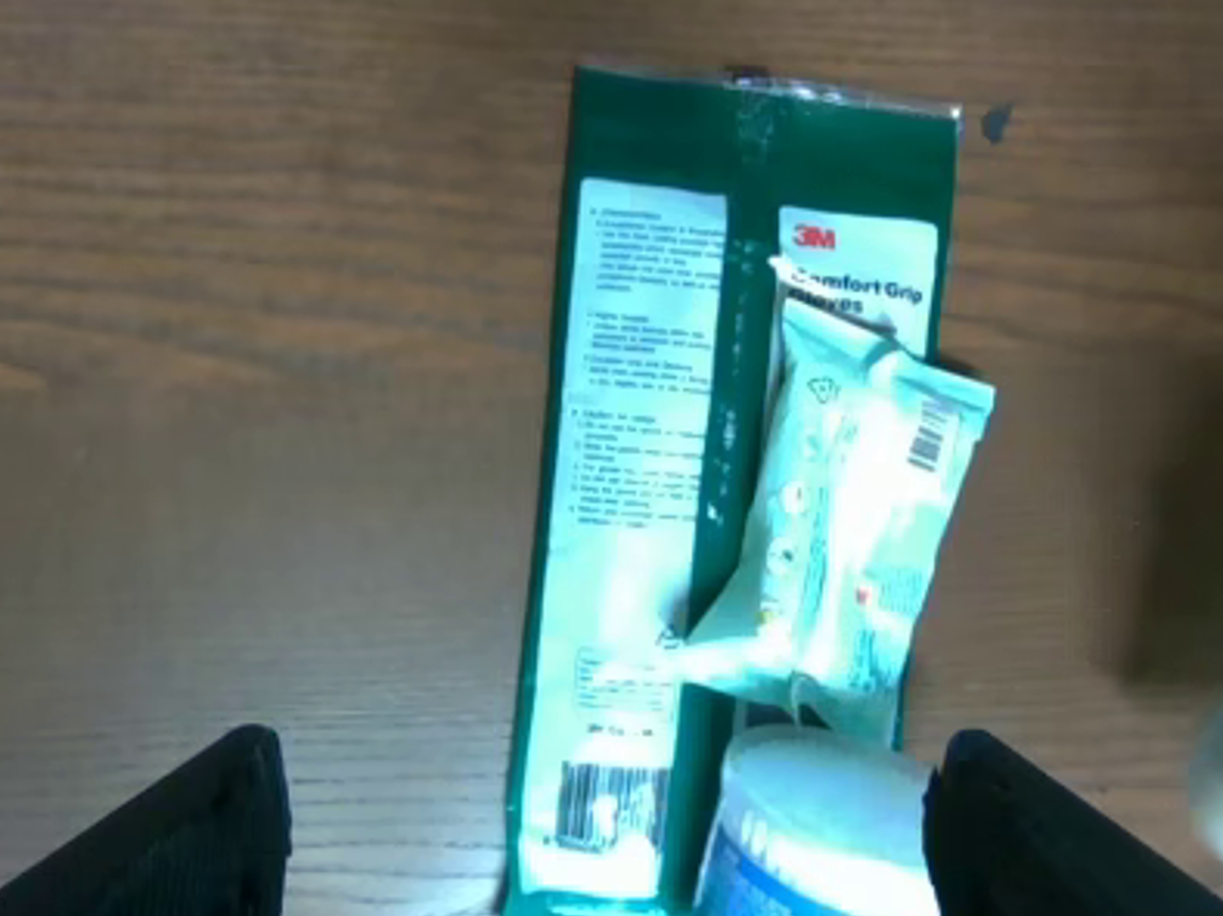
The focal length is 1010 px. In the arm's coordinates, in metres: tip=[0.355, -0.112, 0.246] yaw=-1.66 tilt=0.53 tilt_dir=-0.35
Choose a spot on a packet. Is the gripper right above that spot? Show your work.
Packet: pixel (880, 420)
Spot straight below the gripper: (483, 565)
Offset right in the picture ≈ 0.127 m
Offset up in the picture ≈ 0.051 m
Picture right, in the arm's axes = (cos(yaw), sin(yaw)) = (cos(-1.66), sin(-1.66)) = (-0.089, -0.996)
Picture up, in the arm's axes = (-sin(yaw), cos(yaw)) = (0.996, -0.089)
Move = offset right × picture right + offset up × picture up = 0.127 × (-0.089, -0.996) + 0.051 × (0.996, -0.089) = (0.039, -0.131) m
Target = tip + move = (0.355, -0.112) + (0.039, -0.131) = (0.394, -0.243) m
Distance to move = √(0.039² + (-0.131)²) = 0.137 m
Lined up (within 0.02 m)? 0.137 ≥ 0.02, so no
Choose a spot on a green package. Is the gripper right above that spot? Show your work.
Green package: pixel (727, 172)
Spot straight below the gripper: (483, 565)
Offset right in the picture ≈ 0.082 m
Offset up in the picture ≈ 0.138 m
Picture right, in the arm's axes = (cos(yaw), sin(yaw)) = (cos(-1.66), sin(-1.66)) = (-0.089, -0.996)
Picture up, in the arm's axes = (-sin(yaw), cos(yaw)) = (0.996, -0.089)
Move = offset right × picture right + offset up × picture up = 0.082 × (-0.089, -0.996) + 0.138 × (0.996, -0.089) = (0.130, -0.094) m
Target = tip + move = (0.355, -0.112) + (0.130, -0.094) = (0.485, -0.206) m
Distance to move = √(0.130² + (-0.094)²) = 0.160 m
Lined up (within 0.02 m)? 0.160 ≥ 0.02, so no
